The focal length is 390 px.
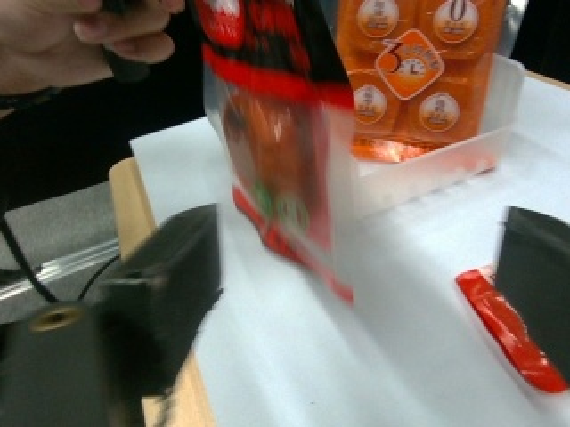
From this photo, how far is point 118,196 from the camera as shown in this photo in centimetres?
47.0

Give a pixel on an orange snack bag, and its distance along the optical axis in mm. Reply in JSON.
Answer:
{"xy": [415, 61], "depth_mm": 344}

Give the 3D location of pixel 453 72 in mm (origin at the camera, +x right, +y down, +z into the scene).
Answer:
(154, -130, 340)

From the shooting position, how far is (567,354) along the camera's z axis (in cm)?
6.9

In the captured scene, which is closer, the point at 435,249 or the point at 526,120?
the point at 435,249

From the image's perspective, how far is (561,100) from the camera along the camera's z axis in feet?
1.40

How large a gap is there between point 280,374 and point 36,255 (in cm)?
142.7

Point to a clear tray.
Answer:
(440, 168)

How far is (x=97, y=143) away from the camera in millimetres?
1332

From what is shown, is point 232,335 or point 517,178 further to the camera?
point 517,178

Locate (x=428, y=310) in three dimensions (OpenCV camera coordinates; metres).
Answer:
(0.098, 0.066, 0.257)

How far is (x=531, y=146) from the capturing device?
1.218 feet

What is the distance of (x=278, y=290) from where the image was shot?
0.29 m

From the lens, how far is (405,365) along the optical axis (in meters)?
0.23

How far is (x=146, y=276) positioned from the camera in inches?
2.64

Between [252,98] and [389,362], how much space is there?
176mm

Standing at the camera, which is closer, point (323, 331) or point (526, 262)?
point (526, 262)

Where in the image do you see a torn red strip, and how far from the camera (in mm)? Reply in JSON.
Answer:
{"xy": [508, 335], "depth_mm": 219}

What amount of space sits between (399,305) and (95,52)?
259 mm
